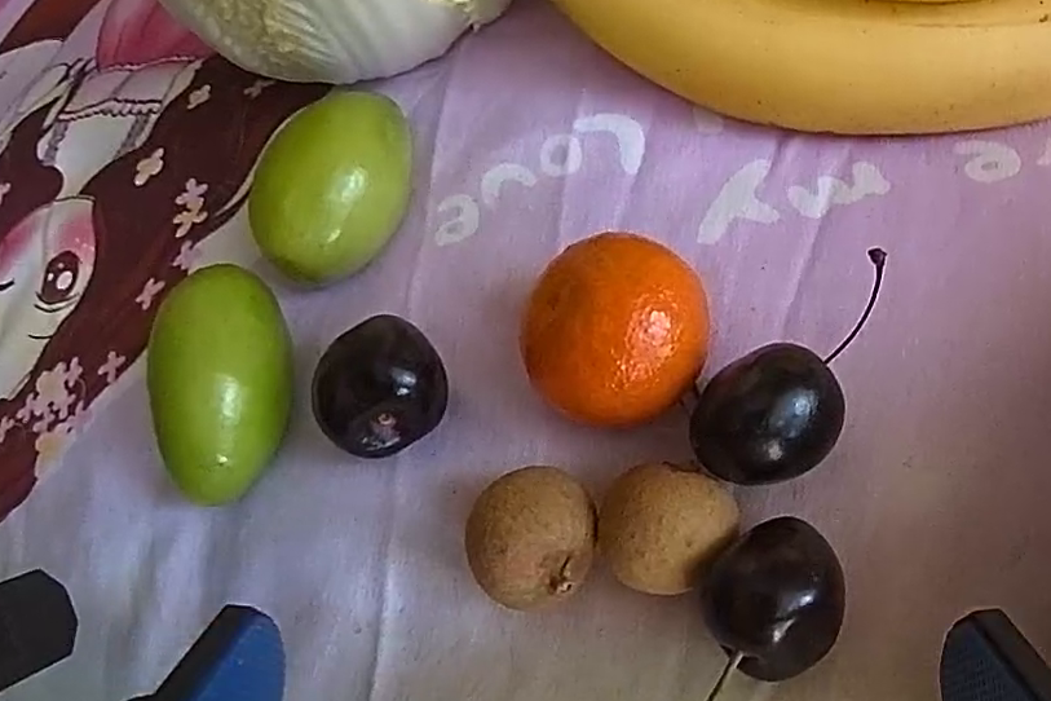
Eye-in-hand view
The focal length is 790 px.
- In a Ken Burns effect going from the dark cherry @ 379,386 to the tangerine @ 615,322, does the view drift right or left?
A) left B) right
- B
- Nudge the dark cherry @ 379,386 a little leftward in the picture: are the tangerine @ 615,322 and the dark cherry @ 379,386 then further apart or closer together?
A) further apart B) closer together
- A
